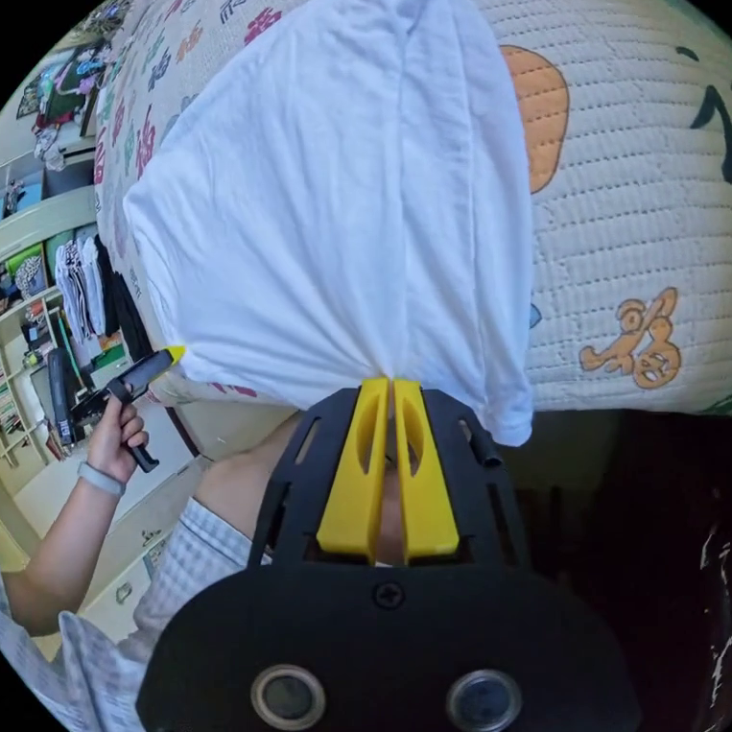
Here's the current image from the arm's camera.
does pixel (295,471) exceed 4 centimetres in distance from the camera
(A) No (B) Yes
B
what depth is pixel (272,510) at
(A) 24.5 centimetres (B) 6.6 centimetres (C) 47.4 centimetres (D) 12.7 centimetres
B
What is the distance between the camera and pixel (589,349)?
(A) 10.9 centimetres (B) 23.9 centimetres (C) 52.3 centimetres (D) 114.1 centimetres
A
Depth estimate for pixel (551,359), please.
(A) 19.1 centimetres (B) 12.4 centimetres
B
Which object lies further away from the lens, pixel (410,613) or pixel (504,195)?
(A) pixel (410,613) (B) pixel (504,195)
B
Guess how far pixel (623,315) is from the lens.
(A) 5.2 centimetres (B) 9.2 centimetres
B
what is distance between pixel (551,359) and pixel (589,349)
(A) 1.0 centimetres (B) 10.6 centimetres (C) 2.2 centimetres (D) 4.8 centimetres
C
